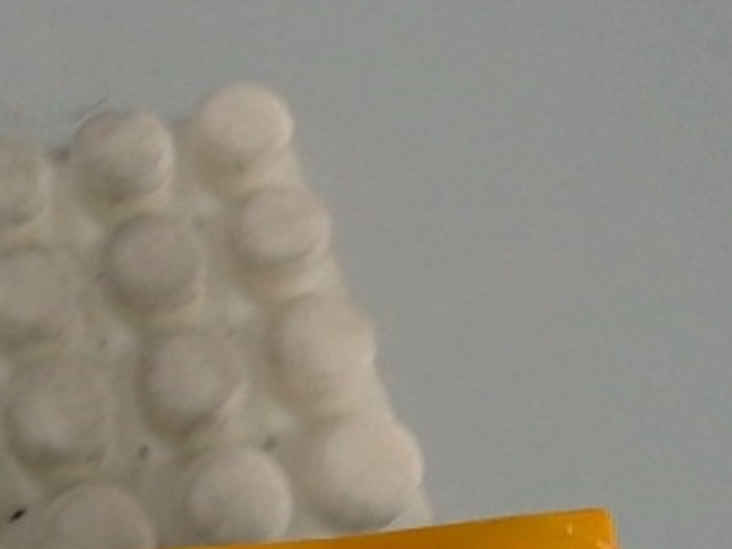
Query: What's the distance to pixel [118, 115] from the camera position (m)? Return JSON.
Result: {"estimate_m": 0.259}
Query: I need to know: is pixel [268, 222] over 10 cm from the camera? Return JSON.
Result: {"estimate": true}
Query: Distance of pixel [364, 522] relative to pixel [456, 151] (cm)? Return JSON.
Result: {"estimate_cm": 12.4}
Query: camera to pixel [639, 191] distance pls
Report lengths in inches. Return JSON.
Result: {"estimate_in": 12.2}
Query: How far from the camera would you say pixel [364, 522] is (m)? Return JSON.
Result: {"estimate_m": 0.223}
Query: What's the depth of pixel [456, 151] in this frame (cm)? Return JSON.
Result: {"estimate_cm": 30.5}
